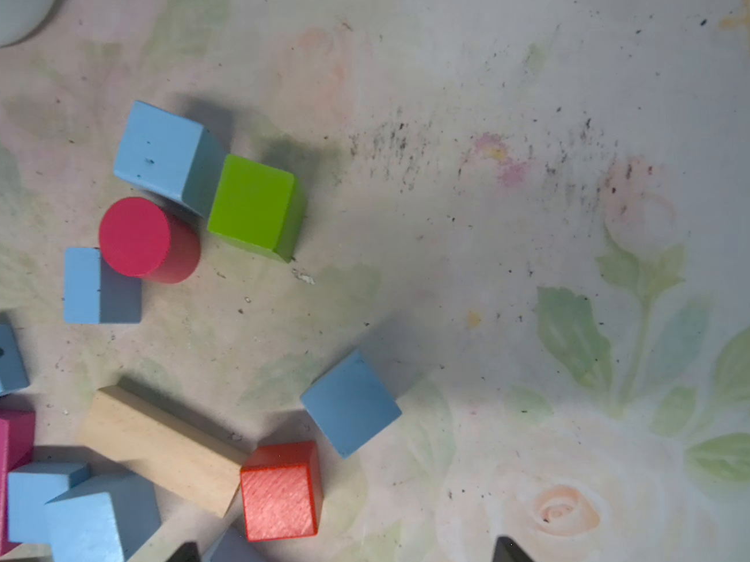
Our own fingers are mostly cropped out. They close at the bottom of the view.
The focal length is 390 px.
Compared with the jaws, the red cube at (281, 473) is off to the left.
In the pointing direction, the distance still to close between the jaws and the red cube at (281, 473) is 5.5cm.
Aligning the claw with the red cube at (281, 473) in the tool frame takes 2.4cm to the left and 3.0cm down.
